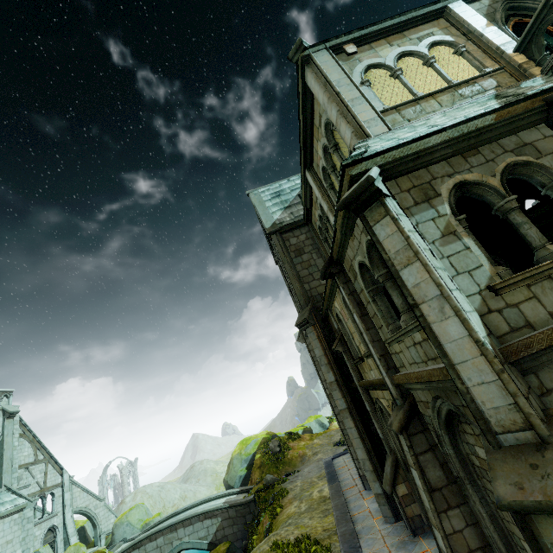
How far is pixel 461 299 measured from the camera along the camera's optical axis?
3.85 meters

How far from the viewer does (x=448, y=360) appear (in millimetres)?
3729

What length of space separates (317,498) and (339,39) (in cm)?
2147

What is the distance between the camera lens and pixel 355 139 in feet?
22.9

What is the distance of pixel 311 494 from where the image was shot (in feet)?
56.3

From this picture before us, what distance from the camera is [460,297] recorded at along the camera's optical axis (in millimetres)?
3844

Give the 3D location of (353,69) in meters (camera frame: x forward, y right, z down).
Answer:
(7.88, 2.20, -5.90)

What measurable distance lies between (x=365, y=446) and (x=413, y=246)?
10.7 metres

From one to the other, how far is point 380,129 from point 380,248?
3954mm

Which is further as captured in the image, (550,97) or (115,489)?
(115,489)

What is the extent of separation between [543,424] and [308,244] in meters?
13.4

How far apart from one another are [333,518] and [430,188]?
50.1 feet

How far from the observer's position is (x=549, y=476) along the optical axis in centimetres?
282

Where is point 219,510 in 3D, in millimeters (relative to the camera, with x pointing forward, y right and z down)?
(20859, -4270, 17633)

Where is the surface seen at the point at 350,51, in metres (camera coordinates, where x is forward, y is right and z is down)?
(8.05, 2.15, -6.56)

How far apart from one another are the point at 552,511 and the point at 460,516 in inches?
153

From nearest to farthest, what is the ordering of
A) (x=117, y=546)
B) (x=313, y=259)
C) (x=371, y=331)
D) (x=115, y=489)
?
1. (x=371, y=331)
2. (x=313, y=259)
3. (x=117, y=546)
4. (x=115, y=489)

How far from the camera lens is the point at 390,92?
15.3 m

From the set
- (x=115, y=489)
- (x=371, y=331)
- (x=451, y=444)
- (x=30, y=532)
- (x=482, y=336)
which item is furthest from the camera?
(x=115, y=489)

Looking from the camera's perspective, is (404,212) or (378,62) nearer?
(404,212)

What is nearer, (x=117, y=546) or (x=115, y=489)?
(x=117, y=546)

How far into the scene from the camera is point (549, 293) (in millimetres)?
3965

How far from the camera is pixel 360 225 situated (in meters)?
5.68
